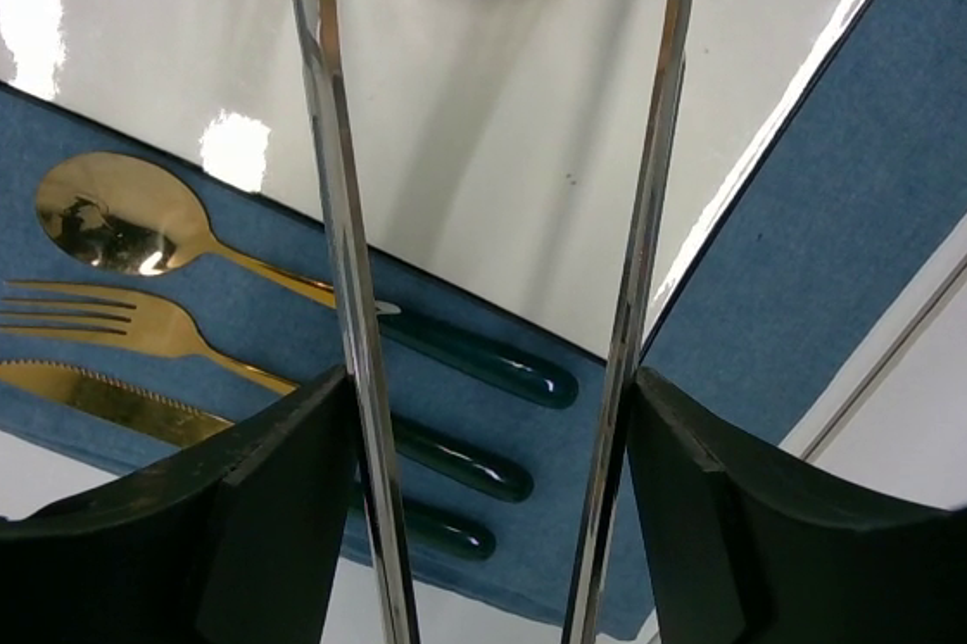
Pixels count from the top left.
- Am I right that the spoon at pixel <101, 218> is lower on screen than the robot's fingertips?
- no
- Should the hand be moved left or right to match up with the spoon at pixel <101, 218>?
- left
